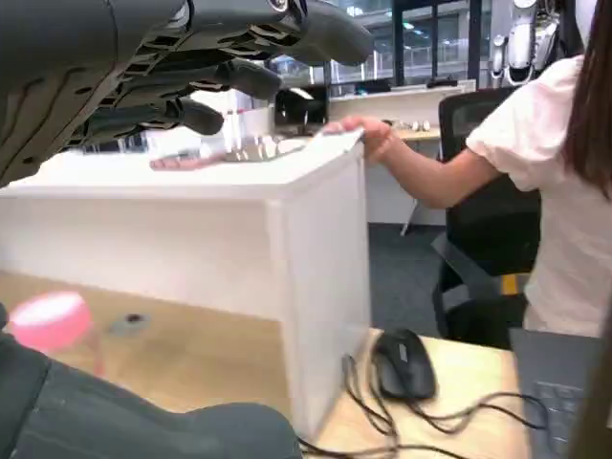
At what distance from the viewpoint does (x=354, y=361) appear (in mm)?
463

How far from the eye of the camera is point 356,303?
1.579 ft

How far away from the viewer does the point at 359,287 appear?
489 mm

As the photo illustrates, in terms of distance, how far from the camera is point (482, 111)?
3.069ft

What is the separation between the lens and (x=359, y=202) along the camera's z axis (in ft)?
1.554

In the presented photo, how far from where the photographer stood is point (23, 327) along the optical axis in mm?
335
